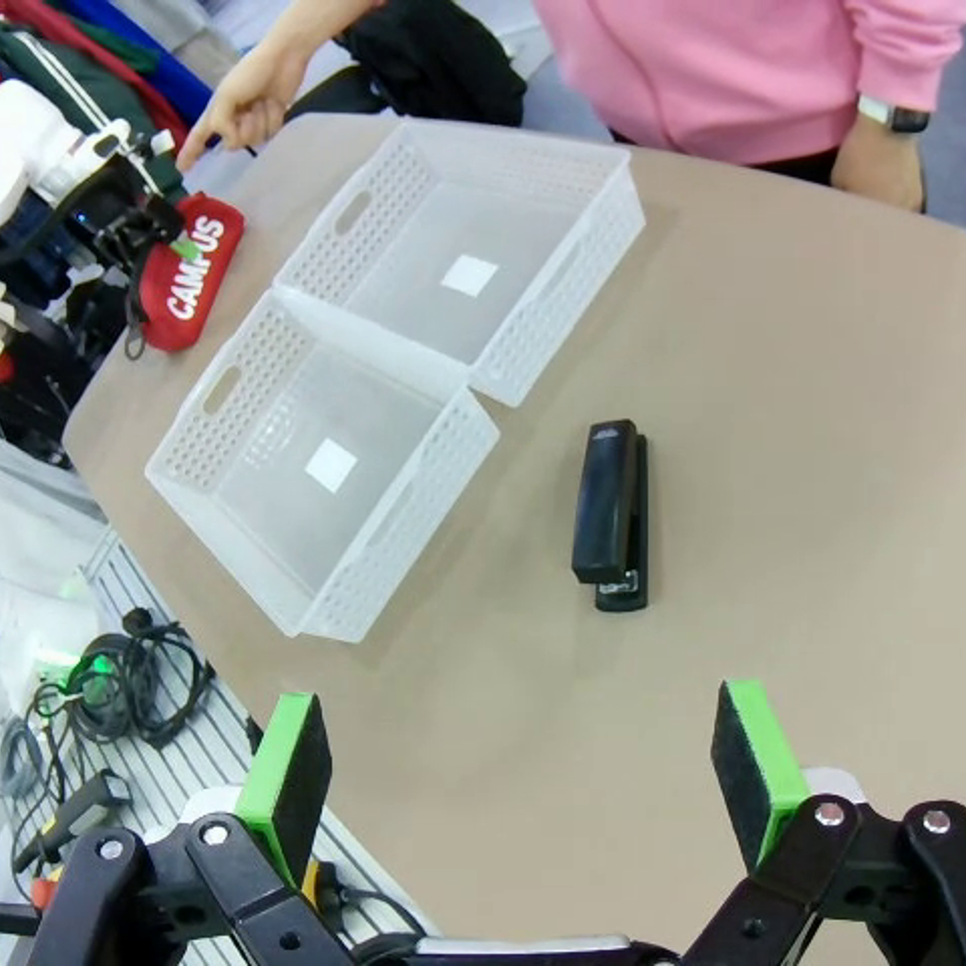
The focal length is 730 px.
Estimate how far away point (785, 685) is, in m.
0.385
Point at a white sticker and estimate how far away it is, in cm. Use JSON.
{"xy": [333, 461], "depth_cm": 62.0}
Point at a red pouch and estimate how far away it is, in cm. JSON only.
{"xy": [180, 286], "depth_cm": 81.0}
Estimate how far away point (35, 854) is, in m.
0.746
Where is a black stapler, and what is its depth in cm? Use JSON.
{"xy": [610, 544], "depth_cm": 41.1}
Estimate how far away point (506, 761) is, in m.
0.443
